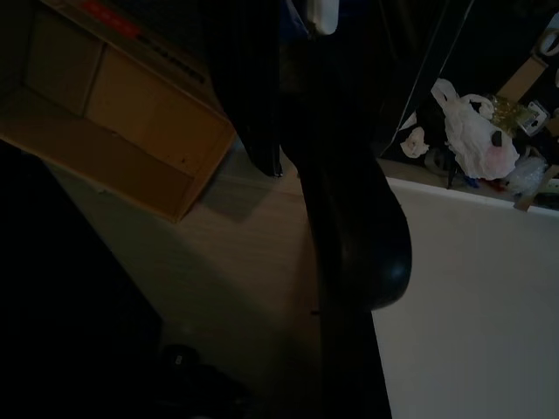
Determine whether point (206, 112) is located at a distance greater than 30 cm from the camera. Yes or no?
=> Yes
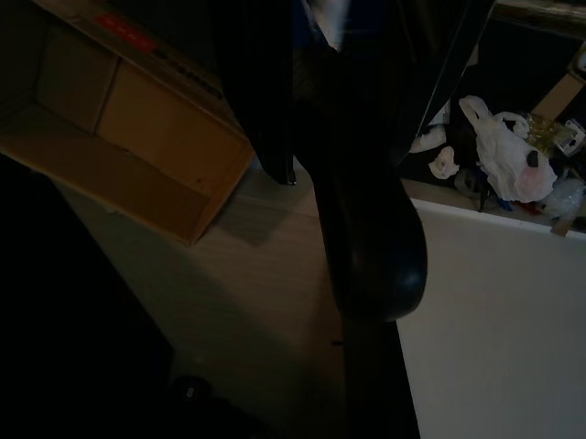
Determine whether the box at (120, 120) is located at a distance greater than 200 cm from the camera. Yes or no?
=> No
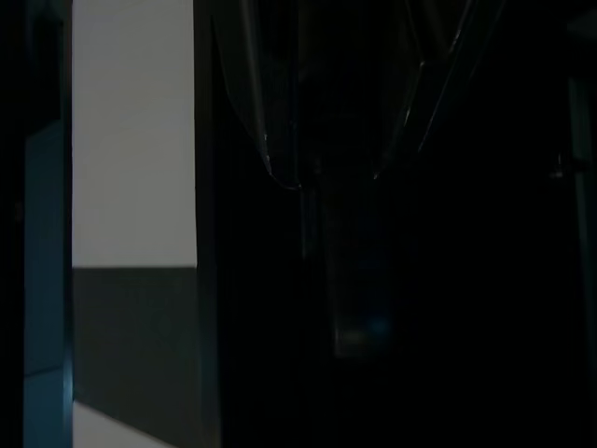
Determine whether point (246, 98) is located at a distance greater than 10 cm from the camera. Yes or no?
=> No
